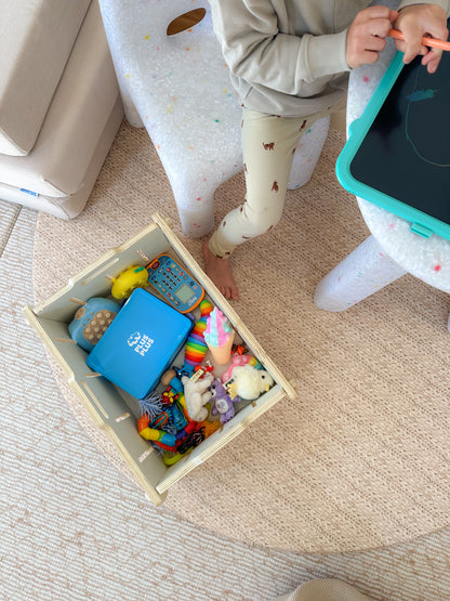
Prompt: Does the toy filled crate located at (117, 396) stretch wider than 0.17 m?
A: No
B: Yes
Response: B: Yes

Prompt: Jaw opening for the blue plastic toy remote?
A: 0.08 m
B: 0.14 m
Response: A: 0.08 m

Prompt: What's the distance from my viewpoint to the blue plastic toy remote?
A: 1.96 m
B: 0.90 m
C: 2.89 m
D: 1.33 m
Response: D: 1.33 m

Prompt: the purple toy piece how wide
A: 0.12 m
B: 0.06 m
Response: B: 0.06 m

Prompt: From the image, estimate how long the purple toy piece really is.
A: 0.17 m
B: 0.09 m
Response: B: 0.09 m

